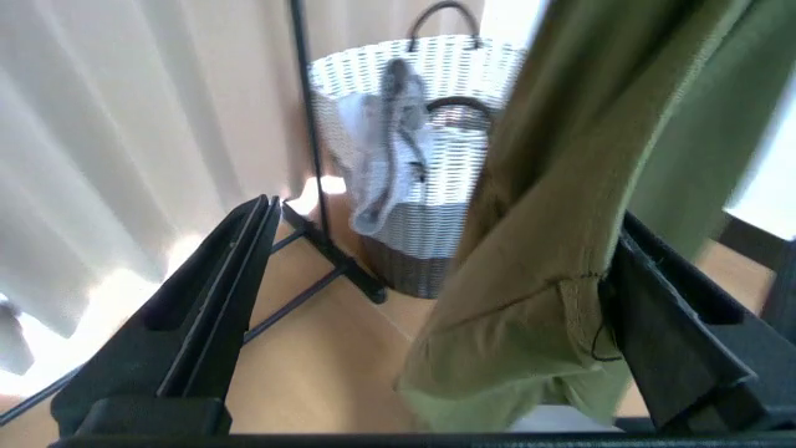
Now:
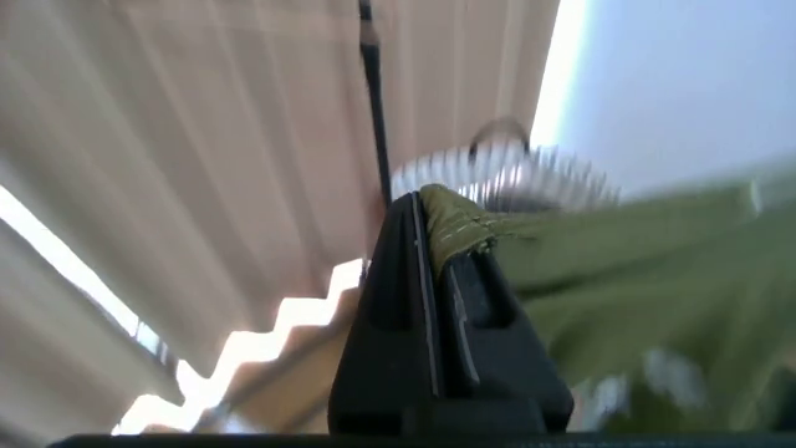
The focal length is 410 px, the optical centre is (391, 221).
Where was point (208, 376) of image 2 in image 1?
[68, 335]
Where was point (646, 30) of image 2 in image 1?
out of view
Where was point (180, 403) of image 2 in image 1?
[25, 369]
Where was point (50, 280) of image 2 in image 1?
out of view
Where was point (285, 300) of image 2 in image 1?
[183, 240]
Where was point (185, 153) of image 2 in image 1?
out of view
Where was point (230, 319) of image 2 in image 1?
[98, 251]
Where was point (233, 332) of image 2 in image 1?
[105, 272]
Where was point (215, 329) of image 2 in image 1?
[77, 265]
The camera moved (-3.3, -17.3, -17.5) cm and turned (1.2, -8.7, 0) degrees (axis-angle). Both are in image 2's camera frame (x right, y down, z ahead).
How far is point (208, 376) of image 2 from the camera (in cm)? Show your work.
Same point in image 1: (68, 335)
Lens distortion: small
Corrected for the turn = (68, 335) rotated by (-1.2, 8.7, 0) degrees = (157, 333)
Parallax in x = 157 - 208 = -51 px
Pixels from centre = 157 - 391 = -234 px
Depth = (focal length * move right - pixels from centre * move ahead) / parallax = (410 * (-3.3) - (-234) * (-17.5)) / (-51) = (-1353 - 4095) / (-51) = -5448 / (-51) = 106.8 cm
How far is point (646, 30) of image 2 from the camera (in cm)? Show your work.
Same point in image 1: out of view, so can't triangulate
Depth ~ 108.0 cm
